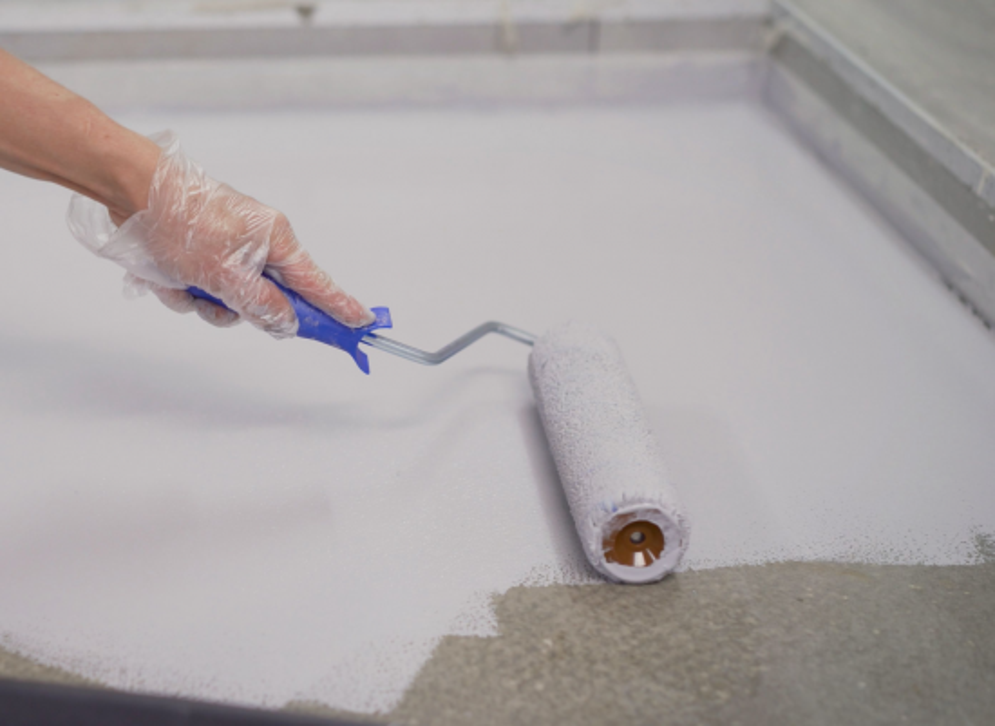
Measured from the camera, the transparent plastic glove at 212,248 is 0.752 m away.
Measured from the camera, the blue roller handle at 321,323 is 0.790 m away.
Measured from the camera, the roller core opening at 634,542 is 0.730 m away.
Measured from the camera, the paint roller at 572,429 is 0.770 m away.
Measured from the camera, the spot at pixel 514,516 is 0.790 m away.
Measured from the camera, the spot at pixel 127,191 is 0.741 m away.
